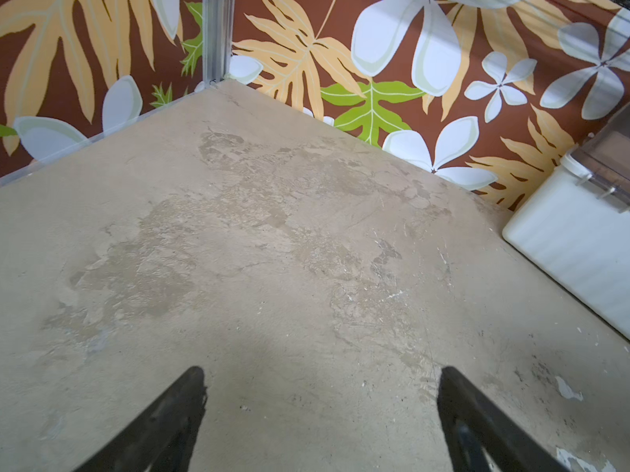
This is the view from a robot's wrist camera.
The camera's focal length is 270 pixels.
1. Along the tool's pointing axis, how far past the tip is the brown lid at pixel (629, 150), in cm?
24.5
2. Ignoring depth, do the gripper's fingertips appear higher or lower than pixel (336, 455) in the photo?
Higher
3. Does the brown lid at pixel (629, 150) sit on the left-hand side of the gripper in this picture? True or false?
False
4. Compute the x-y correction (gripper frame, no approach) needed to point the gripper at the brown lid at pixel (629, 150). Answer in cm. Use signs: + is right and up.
(35.7, 3.1)
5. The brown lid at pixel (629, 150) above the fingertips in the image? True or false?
True
